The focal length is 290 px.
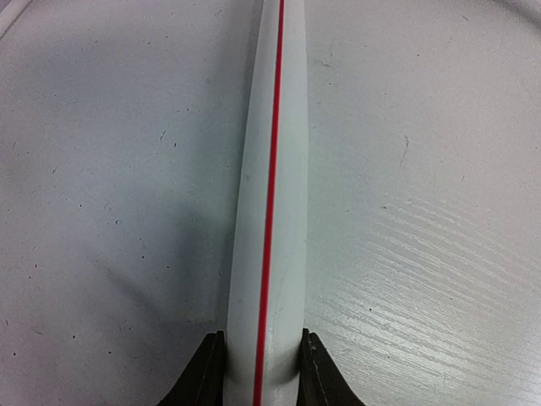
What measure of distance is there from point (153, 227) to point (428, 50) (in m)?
0.186

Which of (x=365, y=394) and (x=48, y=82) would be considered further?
(x=48, y=82)

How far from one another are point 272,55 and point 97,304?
146 millimetres

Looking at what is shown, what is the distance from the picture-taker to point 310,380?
0.069 m

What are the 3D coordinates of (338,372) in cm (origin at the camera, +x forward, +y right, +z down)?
(6.7, 2.0, 4.8)

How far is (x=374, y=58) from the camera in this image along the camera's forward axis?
143mm

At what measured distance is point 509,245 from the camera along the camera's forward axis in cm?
10.2

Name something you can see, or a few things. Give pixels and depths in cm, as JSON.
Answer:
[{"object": "white pipe", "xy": [283, 169], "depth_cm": 11.3}, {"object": "worktop", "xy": [423, 255], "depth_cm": 10.4}]

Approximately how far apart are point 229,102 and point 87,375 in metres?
0.149

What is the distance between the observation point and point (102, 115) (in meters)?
0.146

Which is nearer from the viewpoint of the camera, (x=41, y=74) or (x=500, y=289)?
(x=500, y=289)

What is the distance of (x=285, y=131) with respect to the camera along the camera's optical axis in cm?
12.0

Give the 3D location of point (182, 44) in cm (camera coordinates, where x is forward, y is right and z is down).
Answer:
(16.0, -5.2, -9.7)

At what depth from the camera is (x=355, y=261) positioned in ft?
0.349

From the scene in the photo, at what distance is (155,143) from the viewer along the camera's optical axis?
13.4cm

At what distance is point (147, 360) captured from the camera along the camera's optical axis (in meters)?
0.099

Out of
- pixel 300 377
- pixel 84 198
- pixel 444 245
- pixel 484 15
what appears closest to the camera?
pixel 300 377

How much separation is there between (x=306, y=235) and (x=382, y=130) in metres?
0.063
